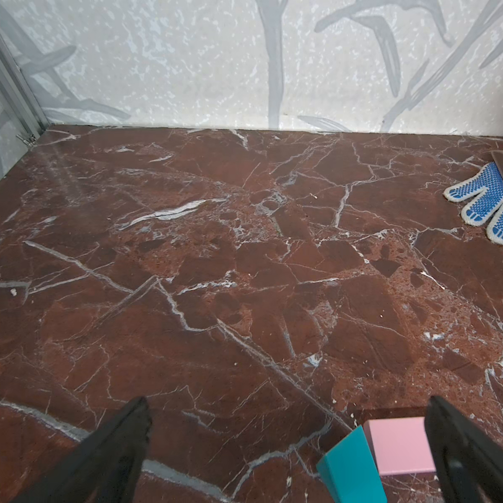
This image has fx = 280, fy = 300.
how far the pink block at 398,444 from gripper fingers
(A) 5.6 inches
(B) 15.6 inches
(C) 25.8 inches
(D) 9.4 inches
A

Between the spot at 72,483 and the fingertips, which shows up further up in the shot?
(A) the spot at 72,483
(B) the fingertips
B

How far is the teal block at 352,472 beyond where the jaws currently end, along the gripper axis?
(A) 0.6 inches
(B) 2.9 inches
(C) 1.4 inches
C

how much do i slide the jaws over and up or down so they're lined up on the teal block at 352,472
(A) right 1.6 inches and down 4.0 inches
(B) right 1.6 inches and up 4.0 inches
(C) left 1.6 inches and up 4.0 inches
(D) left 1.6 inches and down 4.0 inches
A

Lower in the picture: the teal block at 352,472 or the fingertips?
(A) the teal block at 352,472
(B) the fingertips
A

